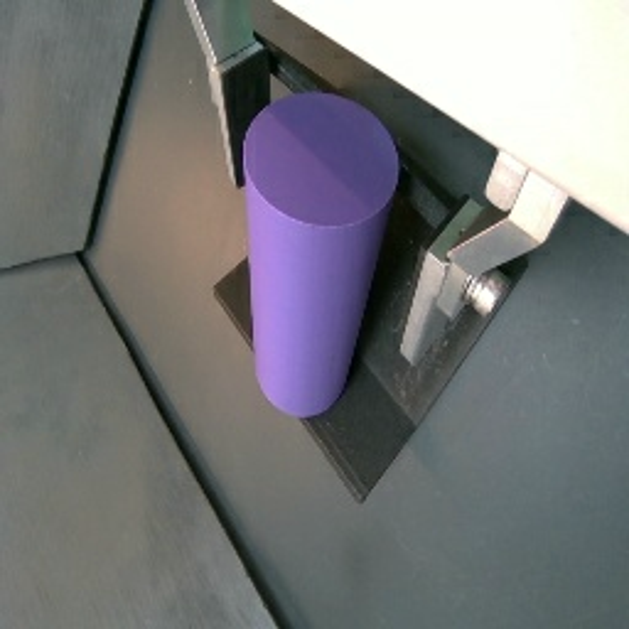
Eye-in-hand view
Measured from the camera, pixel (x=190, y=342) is 29.2 cm away.
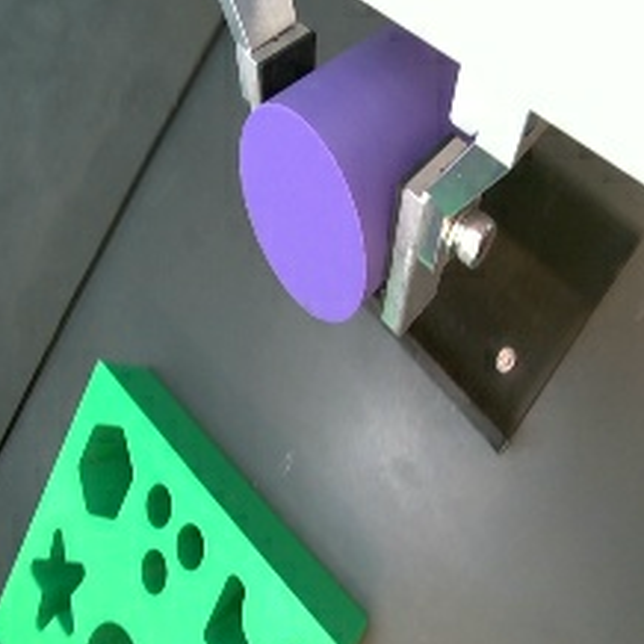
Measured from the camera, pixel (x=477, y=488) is 27.6 cm away.
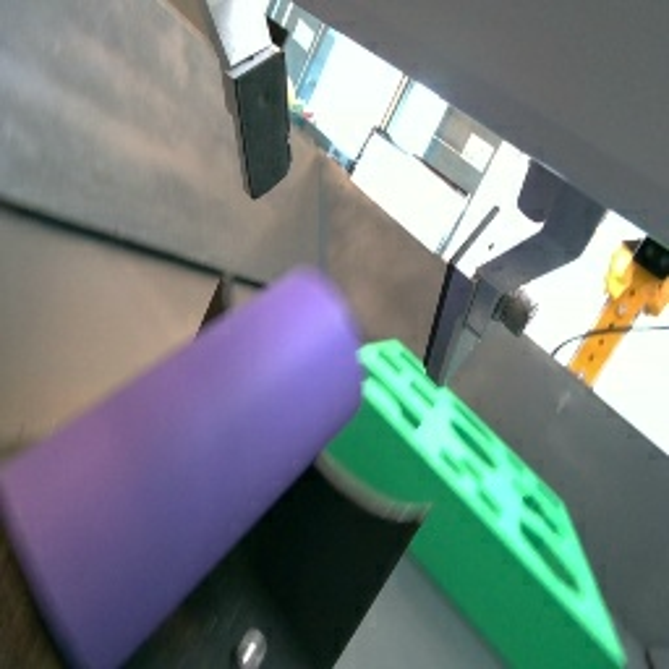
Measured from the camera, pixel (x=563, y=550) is 31.9 cm away.
